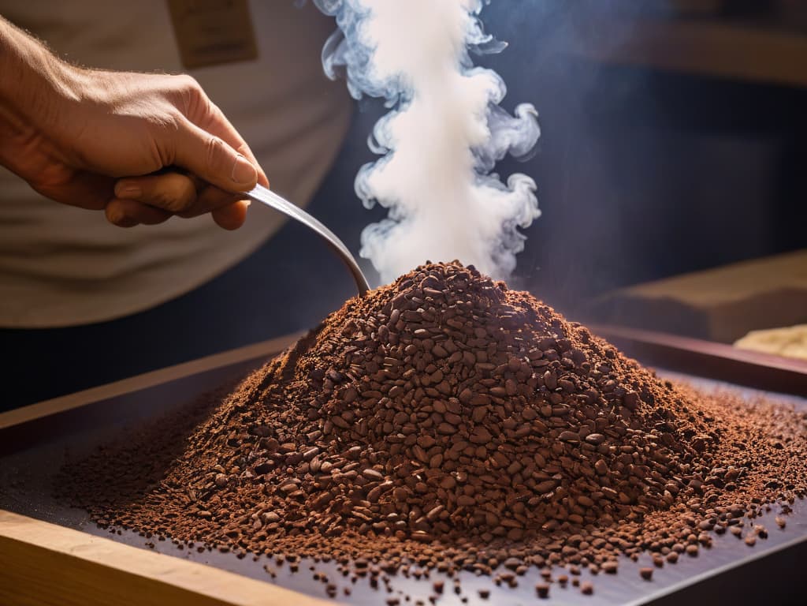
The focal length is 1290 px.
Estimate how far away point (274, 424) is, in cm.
74.0
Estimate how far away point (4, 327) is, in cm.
106.0
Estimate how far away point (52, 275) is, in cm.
106.8
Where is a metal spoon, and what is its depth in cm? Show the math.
Location: (312, 226)
Edges: (258, 185), (369, 285)
Size in the image = sqrt((369 - 258)^2 + (285 - 185)^2) = 149 px
True size ≈ 9.5 cm
Depth = focal length * true size / size in the image = 1290 * 9.5 / 149 = 82.2 cm
